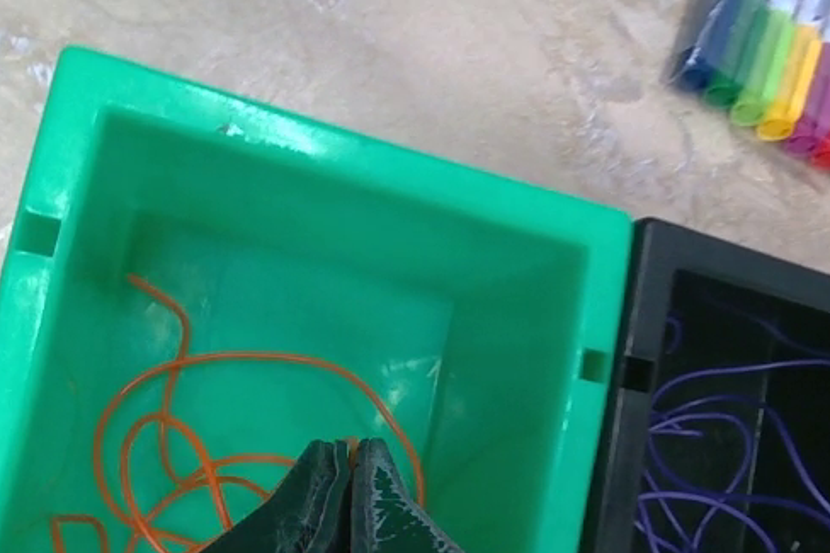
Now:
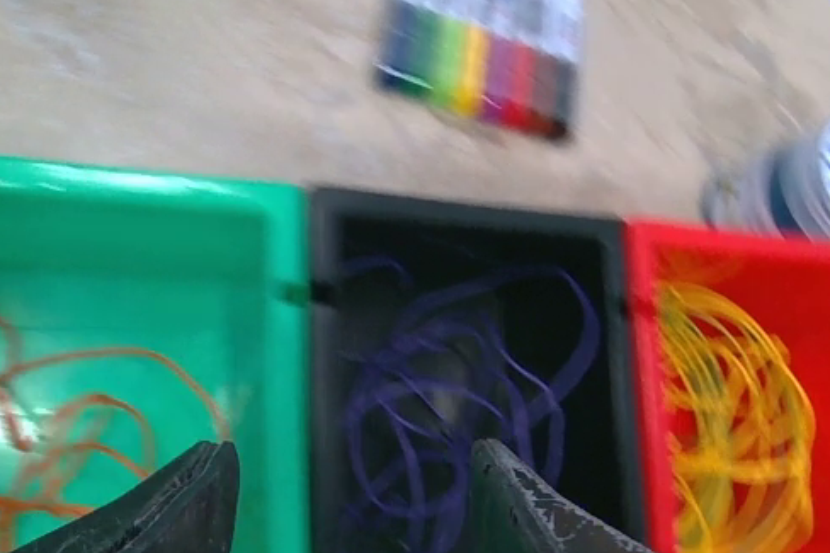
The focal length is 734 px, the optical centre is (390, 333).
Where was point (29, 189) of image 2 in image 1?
[274, 152]
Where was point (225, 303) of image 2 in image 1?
[444, 326]
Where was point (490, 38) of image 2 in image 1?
[827, 46]
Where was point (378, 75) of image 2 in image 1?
[679, 70]
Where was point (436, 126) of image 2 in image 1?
[731, 146]
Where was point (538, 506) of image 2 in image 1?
on the gripper
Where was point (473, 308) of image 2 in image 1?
[737, 389]
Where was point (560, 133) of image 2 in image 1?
out of view
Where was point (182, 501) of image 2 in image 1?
on the gripper
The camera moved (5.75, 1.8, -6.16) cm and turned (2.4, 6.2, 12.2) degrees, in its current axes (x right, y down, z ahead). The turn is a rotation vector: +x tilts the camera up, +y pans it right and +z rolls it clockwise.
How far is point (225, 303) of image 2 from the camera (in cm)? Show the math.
Same point in image 1: (444, 326)
Lens distortion: small
With the camera's turn undone = (444, 326) rotated by (-2.4, -6.2, -12.2) degrees = (366, 354)
Shift in x = 366 - 225 = 141 px
Pixels from centre = 366 - 390 = -24 px
Depth = (focal length × move right - pixels from centre × move ahead) / shift = (734 × 5.75 - (-24) × (-6.16)) / 141 = (4220.5 - 147.84) / 141 = 4072.66 / 141 = 28.9 cm
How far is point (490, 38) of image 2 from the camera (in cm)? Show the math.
Same point in image 1: (827, 46)
Lens distortion: small
With the camera's turn undone = (827, 46) rotated by (-2.4, -6.2, -12.2) degrees = (659, 23)
Shift in x = 659 - 490 = 169 px
Pixels from centre = 659 - 390 = 269 px
Depth = (focal length × move right - pixels from centre × move ahead) / shift = (734 × 5.75 - 269 × (-6.16)) / 169 = (4220.5 - (-1657.04)) / 169 = 5877.54 / 169 = 34.8 cm
